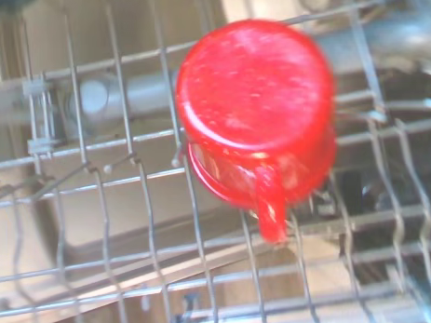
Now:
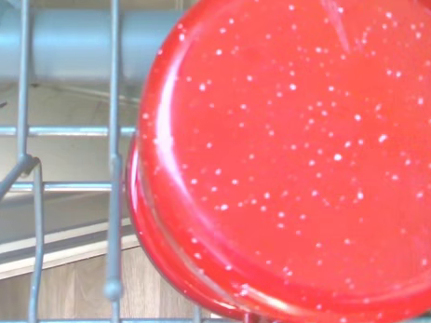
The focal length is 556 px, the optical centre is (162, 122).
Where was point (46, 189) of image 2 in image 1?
[147, 176]
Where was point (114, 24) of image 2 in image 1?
[166, 75]
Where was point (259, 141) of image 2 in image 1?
[223, 95]
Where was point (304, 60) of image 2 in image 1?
[237, 61]
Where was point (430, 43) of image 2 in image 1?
[287, 43]
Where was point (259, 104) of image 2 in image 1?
[221, 82]
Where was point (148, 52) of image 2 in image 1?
hidden
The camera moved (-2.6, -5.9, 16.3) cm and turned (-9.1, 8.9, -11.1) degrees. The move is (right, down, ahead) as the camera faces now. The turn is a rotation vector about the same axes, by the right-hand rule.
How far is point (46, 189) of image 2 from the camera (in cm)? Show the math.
Match in image 1: (147, 176)
Lens distortion: small
Corrected for the turn = (147, 176) rotated by (9.1, -8.9, 11.1) degrees = (58, 76)
Parallax in y = 76 - 189 = -113 px
Pixels from centre = 76 - 122 = -46 px
Depth = (focal length * move down - pixels from centre * move ahead) / parallax = (556 * (-5.9) - (-46) * 16.3) / (-113) = (-3280.4 - (-749.8)) / (-113) = -2530.6 / (-113) = 22.4 cm
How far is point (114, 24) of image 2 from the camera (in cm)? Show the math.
Match in image 1: (166, 75)
Lens distortion: small
Corrected for the turn = (166, 75) rotated by (9.1, -8.9, 11.1) degrees = (96, -23)
Parallax in y = -23 - 24 = -47 px
Pixels from centre = -23 - 122 = -145 px
Depth = (focal length * move down - pixels from centre * move ahead) / parallax = (556 * (-5.9) - (-145) * 16.3) / (-47) = (-3280.4 - (-2363.5)) / (-47) = -916.9 / (-47) = 19.5 cm
